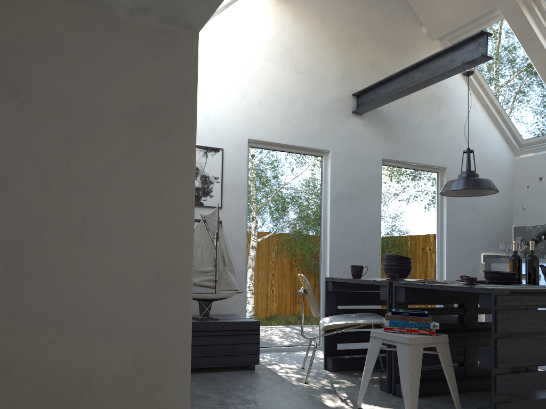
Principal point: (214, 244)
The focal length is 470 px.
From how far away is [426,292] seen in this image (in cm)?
327

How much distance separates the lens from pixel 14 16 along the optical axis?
218 centimetres

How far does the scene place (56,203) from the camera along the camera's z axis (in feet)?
7.29

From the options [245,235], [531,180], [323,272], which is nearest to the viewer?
[245,235]

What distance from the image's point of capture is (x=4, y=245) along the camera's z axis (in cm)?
213

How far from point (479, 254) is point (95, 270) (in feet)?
17.1

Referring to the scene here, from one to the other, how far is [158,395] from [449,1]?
529cm

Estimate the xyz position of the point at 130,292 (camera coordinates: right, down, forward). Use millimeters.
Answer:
(-430, 243, 2344)

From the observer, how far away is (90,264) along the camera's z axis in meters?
2.27

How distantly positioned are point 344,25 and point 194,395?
427 cm

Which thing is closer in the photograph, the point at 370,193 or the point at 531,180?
the point at 370,193

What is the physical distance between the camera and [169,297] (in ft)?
7.94

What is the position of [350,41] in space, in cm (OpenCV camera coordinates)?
(151, -223, 514)

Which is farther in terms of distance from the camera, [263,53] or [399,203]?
[399,203]

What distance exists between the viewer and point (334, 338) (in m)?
4.03

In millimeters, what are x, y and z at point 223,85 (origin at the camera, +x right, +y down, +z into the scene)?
(97, -1549, 4543)

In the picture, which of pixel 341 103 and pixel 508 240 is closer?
pixel 341 103

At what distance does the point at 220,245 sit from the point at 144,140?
5.69 feet

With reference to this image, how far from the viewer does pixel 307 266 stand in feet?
16.2

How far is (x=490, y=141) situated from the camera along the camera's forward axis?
5.92 m

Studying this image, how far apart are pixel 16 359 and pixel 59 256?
0.50m

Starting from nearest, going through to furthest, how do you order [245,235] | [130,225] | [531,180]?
[130,225] < [245,235] < [531,180]

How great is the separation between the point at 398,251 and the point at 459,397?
2.39 m
